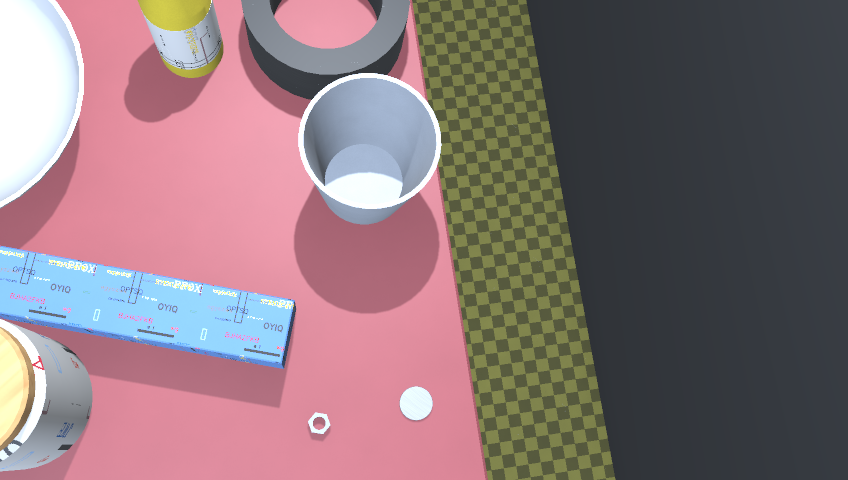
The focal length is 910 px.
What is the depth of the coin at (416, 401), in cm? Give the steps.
Real size ≈ 2.2 cm
Edges: (416, 386), (416, 419)
Apparent size = 419 − 386 = 33 px
Distance from the camera = focal length × real size ÷ apparent size = 910 × 2.2 ÷ 33 = 60.7 cm
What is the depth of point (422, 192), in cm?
63.6
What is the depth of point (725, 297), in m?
0.91
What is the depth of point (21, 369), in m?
0.46
